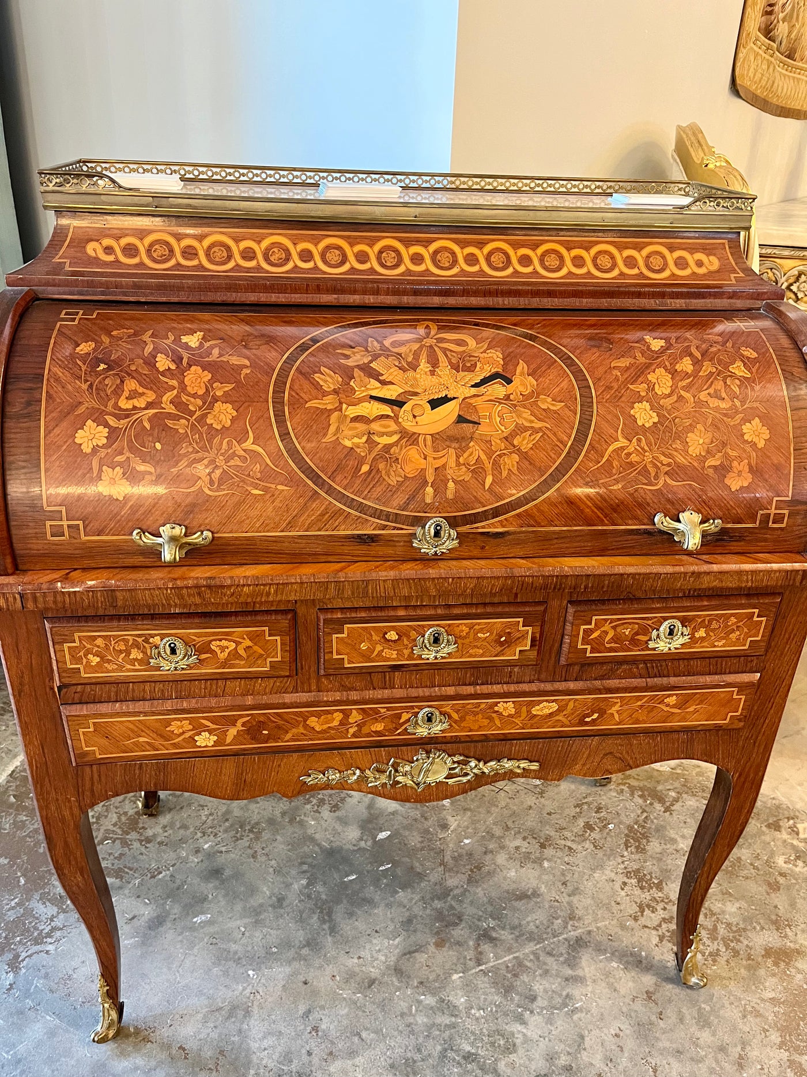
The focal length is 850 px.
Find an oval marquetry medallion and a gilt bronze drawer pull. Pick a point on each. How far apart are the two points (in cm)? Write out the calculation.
Oval marquetry medallion: pixel (432, 417), depth ~ 105.2 cm
Gilt bronze drawer pull: pixel (172, 541), depth ~ 96.6 cm
Gap across the image ~ 33.3 cm
Depth gap = 105.2 - 96.6 = 8.6 cm
Straight-line distance = sqrt(gap across the image**2 + depth gap**2) = sqrt(33.3**2 + 8.6**2) = 34.4 cm
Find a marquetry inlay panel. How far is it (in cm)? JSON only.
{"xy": [397, 432], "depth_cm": 104.3}
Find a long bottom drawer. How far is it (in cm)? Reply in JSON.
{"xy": [397, 720], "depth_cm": 112.1}
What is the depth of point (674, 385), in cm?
110.0
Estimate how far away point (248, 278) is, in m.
1.095
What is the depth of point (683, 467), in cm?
107.0
